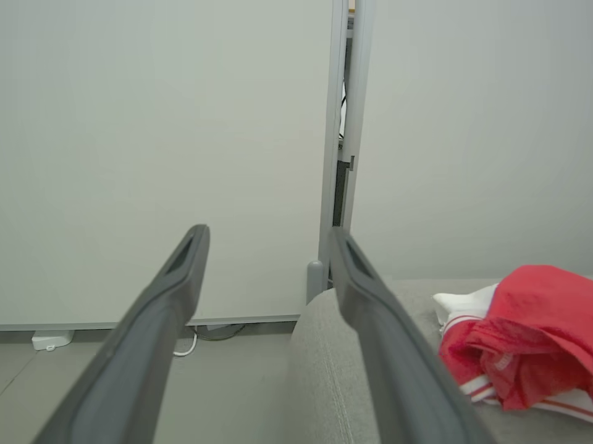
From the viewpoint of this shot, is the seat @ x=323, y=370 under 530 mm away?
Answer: yes
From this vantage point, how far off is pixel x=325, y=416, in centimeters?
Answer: approx. 30.2 cm
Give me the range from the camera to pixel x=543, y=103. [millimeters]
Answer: approx. 688 mm
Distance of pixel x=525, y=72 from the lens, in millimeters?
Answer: approx. 657 mm
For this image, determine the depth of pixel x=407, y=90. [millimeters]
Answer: approx. 641 mm
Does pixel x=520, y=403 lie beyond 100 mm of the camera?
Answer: yes
